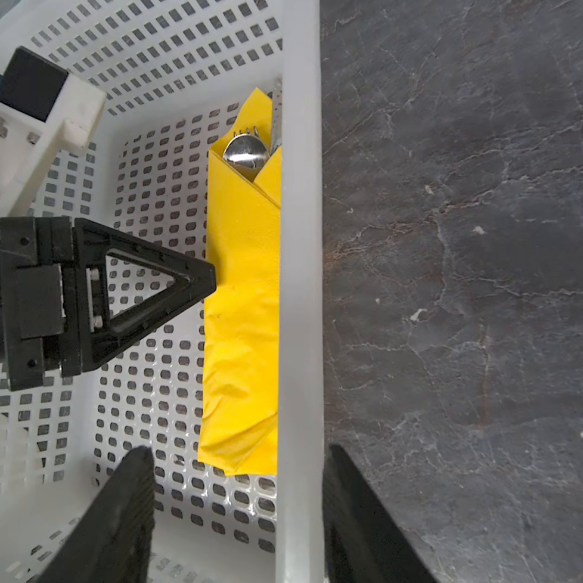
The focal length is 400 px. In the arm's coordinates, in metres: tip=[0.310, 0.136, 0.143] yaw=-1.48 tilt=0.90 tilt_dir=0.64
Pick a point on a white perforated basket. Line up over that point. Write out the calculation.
White perforated basket: at (177, 12)
Spot straight below the gripper: (290, 451)
Gap right in the image ~ -0.076 m
Gap up in the image ~ 0.211 m
Image right, in the arm's axes = (cos(yaw), sin(yaw)) = (cos(-1.48), sin(-1.48)) = (0.091, -0.996)
Image up, in the arm's axes = (-sin(yaw), cos(yaw)) = (0.996, 0.091)
Move = gap right * image right + gap up * image up = -0.076 * (0.091, -0.996) + 0.211 * (0.996, 0.091) = (0.203, 0.095) m
New position = tip + move = (0.310, 0.136) + (0.203, 0.095) = (0.513, 0.231) m
Length of the move = sqrt(0.203**2 + 0.095**2) = 0.224 m
Lined up to begin with (within 0.02 m)? 0.224 >= 0.02, so no
